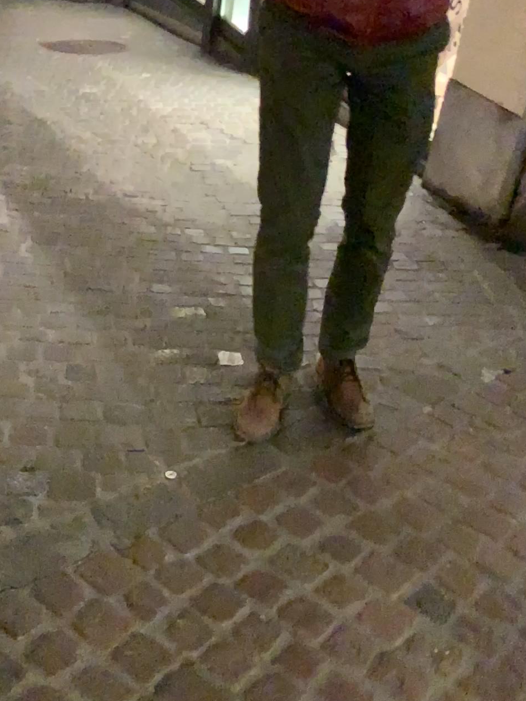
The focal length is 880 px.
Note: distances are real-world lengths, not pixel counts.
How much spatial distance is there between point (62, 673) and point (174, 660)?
20cm

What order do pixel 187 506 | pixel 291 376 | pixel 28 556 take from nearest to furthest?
pixel 28 556 → pixel 187 506 → pixel 291 376

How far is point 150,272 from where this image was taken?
310cm

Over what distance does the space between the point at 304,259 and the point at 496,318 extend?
1.26 metres

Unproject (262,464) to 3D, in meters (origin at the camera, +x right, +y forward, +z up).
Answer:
(0.00, 2.10, -0.27)

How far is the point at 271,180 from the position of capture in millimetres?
1906

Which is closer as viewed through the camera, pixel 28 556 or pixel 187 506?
pixel 28 556

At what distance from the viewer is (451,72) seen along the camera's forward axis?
13.9 feet

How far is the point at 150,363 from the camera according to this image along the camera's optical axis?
2465 mm

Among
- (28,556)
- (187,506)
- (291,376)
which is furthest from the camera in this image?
(291,376)

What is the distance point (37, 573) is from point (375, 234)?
1.11 metres

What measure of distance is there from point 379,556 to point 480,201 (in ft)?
7.94

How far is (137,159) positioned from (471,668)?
3.39m

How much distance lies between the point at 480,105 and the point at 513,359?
1652mm

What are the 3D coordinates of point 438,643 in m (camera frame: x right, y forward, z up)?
(0.34, 1.69, -0.57)

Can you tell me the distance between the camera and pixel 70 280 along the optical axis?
2943 millimetres

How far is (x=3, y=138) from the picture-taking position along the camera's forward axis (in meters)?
4.63

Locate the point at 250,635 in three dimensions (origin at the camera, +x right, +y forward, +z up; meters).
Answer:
(-0.02, 1.63, -0.53)

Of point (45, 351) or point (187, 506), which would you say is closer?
point (187, 506)

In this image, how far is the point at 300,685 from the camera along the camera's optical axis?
5.07 ft

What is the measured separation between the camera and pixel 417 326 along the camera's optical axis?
9.57 feet

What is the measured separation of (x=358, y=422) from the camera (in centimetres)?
231
